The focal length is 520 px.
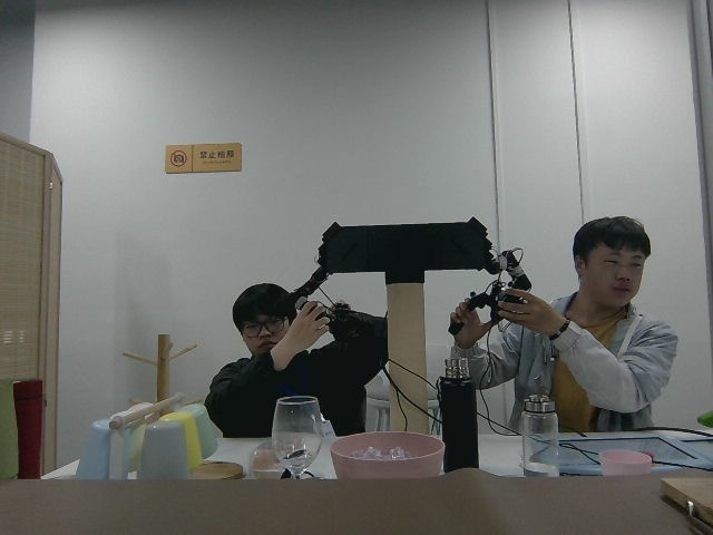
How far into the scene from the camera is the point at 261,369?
143.1cm

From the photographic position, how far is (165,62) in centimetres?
274.3

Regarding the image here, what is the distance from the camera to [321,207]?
2650 mm

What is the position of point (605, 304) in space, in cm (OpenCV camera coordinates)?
(72.2, 10.0, 150.7)

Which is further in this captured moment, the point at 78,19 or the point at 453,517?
the point at 78,19

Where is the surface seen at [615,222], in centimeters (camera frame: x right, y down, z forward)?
(73.2, -13.6, 146.8)

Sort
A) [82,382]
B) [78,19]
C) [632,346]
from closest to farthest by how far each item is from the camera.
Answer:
1. [632,346]
2. [82,382]
3. [78,19]

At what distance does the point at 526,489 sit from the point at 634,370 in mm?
872

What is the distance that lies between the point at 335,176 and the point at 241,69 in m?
0.765

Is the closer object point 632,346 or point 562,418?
point 632,346

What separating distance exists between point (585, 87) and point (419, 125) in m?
0.859

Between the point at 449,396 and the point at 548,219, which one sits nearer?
the point at 449,396

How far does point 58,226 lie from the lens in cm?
205.1

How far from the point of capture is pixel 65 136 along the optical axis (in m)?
2.722

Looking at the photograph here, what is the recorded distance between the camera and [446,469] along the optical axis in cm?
102.6

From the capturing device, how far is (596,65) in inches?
103.79

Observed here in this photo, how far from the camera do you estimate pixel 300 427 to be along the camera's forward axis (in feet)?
2.487

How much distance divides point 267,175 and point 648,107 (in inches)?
77.18

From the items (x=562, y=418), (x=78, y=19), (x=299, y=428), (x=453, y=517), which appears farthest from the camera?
(x=78, y=19)

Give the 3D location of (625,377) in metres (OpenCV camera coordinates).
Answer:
(0.675, 0.269, 1.302)

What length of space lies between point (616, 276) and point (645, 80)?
168.7 centimetres

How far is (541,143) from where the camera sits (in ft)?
8.604

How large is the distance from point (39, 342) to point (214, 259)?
3.174ft
